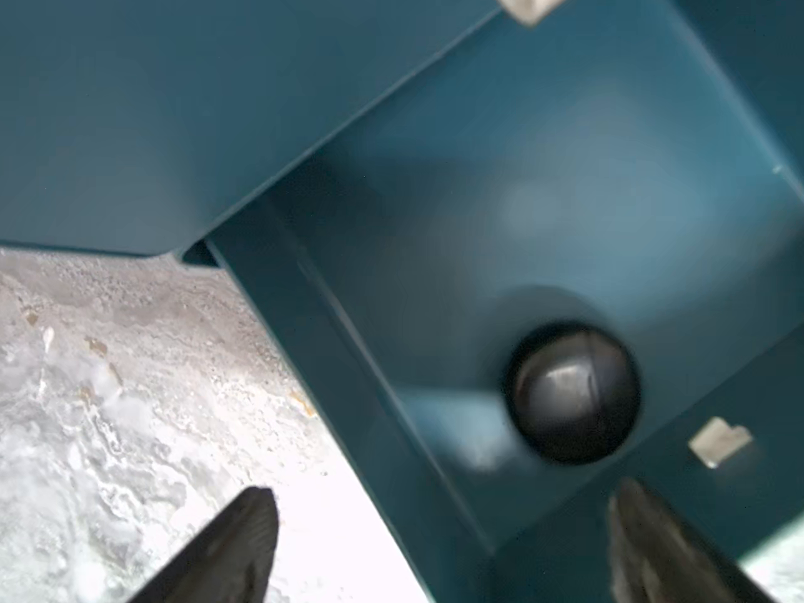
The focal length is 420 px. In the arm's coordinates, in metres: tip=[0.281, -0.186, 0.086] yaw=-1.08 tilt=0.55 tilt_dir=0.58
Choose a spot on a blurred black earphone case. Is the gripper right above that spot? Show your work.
Blurred black earphone case: at (573, 392)
Where the gripper would land: (456, 410)
Offset right in the picture: about 0.041 m
Offset up in the picture: about 0.012 m
Picture right, in the arm's axes = (cos(yaw), sin(yaw)) = (cos(-1.08), sin(-1.08)) = (0.471, -0.882)
Picture up, in the arm's axes = (-sin(yaw), cos(yaw)) = (0.882, 0.471)
Move = offset right * picture right + offset up * picture up = 0.041 * (0.471, -0.882) + 0.012 * (0.882, 0.471) = (0.030, -0.031) m
New position = tip + move = (0.281, -0.186) + (0.030, -0.031) = (0.311, -0.217) m
Length of the move = sqrt(0.030^2 + (-0.031)^2) = 0.043 m
Lined up (within 0.02 m)? 0.043 >= 0.02, so no
